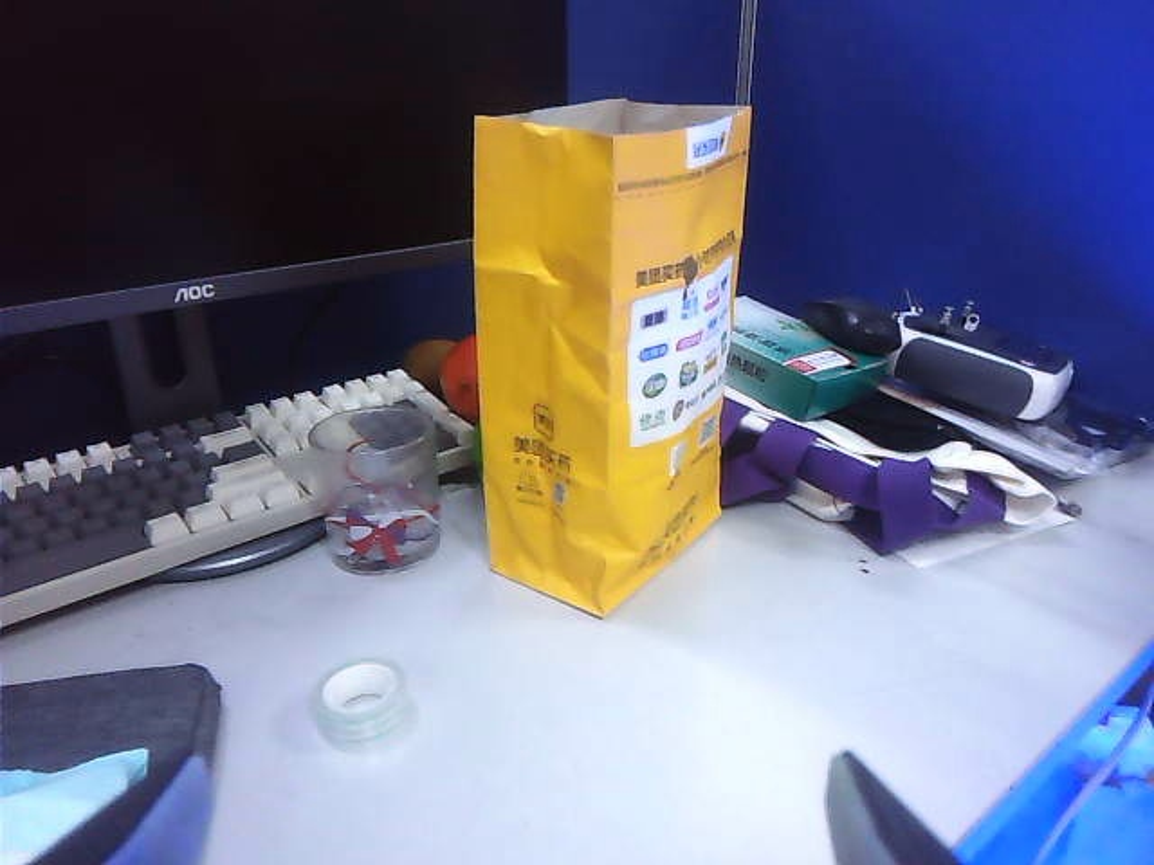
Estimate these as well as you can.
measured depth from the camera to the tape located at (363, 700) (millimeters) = 429
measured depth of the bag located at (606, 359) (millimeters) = 418
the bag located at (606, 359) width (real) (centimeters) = 14.8
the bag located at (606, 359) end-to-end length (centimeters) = 31.9
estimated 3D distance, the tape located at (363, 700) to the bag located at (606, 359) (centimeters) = 21.8
